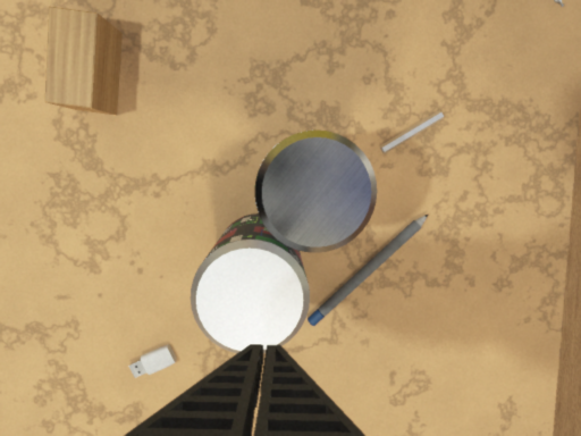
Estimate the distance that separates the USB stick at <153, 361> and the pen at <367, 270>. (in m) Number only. 0.191
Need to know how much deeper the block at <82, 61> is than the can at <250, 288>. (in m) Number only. 0.052
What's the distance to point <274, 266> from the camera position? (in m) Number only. 0.230
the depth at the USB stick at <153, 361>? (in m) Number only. 0.354
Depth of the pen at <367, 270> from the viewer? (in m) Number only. 0.349
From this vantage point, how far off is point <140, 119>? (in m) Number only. 0.335
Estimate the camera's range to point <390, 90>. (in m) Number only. 0.339
